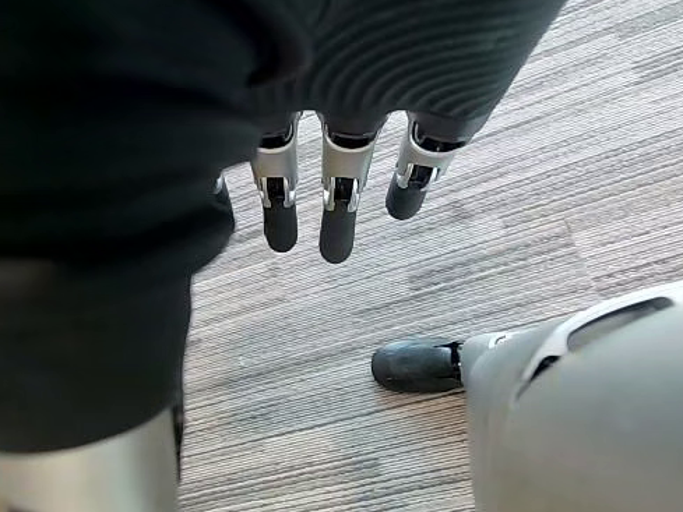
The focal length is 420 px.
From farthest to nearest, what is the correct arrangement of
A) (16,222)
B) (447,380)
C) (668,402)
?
(447,380) → (668,402) → (16,222)

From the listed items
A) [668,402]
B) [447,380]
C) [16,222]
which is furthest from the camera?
[447,380]

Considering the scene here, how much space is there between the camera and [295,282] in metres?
0.597

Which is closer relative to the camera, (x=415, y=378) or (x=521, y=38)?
(x=521, y=38)

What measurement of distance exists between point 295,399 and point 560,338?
44.6 cm

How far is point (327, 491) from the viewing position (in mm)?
521

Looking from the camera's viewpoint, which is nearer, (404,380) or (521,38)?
(521,38)

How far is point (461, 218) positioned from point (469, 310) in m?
0.121

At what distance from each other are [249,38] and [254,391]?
1.892 feet

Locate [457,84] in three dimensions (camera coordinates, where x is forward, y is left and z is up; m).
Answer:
(0.079, -0.021, 0.031)

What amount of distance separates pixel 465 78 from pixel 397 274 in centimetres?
49.7

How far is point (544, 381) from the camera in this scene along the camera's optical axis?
0.465 ft

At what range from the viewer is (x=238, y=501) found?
21.25 inches

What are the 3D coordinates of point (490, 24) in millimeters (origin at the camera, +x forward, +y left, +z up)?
(64, -22, 34)

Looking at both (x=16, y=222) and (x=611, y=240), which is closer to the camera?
(x=16, y=222)

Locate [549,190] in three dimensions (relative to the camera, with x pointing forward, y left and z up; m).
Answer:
(0.552, -0.259, 0.082)

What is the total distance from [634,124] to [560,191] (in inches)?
4.66

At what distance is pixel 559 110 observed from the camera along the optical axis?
0.573 m

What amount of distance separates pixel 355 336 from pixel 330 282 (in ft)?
0.270

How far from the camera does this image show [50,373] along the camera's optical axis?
45 mm

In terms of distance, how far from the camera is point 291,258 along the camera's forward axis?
0.606 meters

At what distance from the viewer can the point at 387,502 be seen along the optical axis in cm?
50.4

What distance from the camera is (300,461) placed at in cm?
53.6
